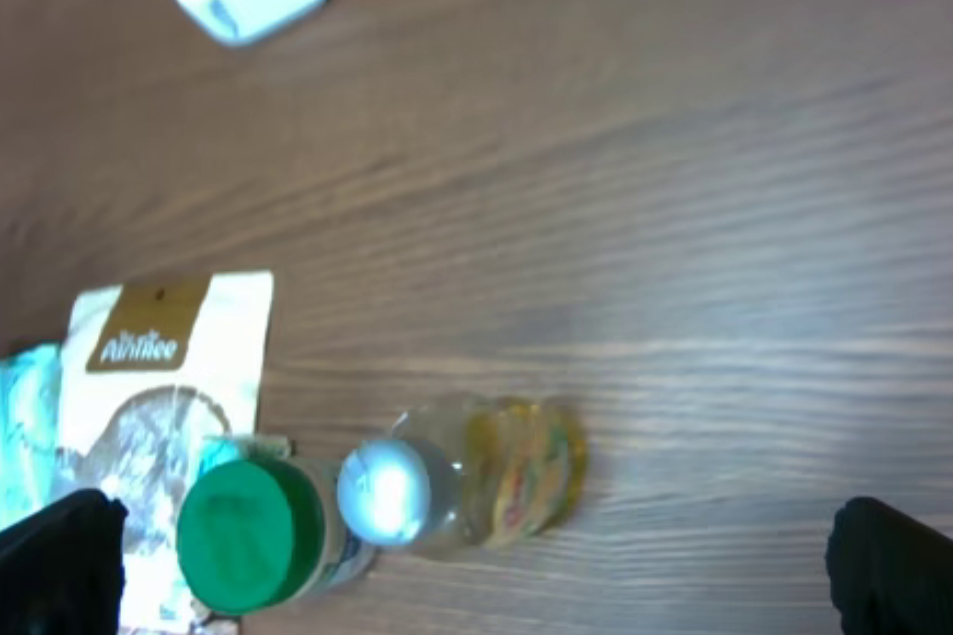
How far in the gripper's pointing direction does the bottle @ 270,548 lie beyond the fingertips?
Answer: 16.0 cm
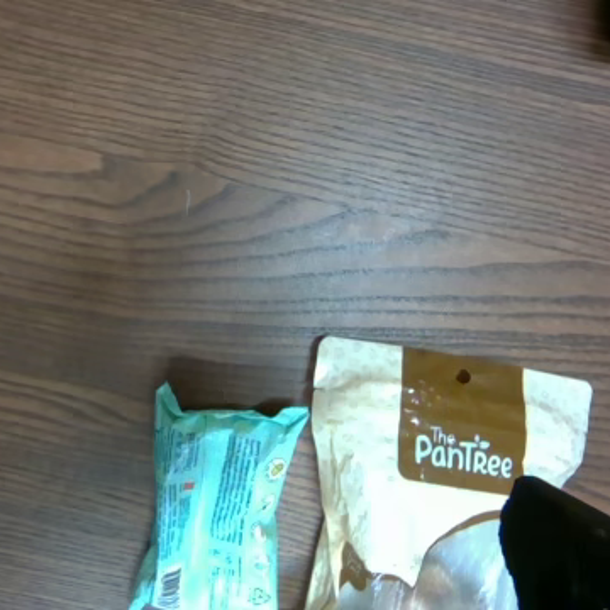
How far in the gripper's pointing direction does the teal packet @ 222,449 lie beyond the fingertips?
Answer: 13.8 cm
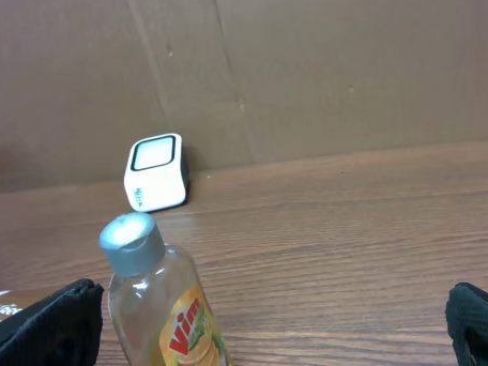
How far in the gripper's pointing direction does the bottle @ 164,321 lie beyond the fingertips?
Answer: 7.4 cm
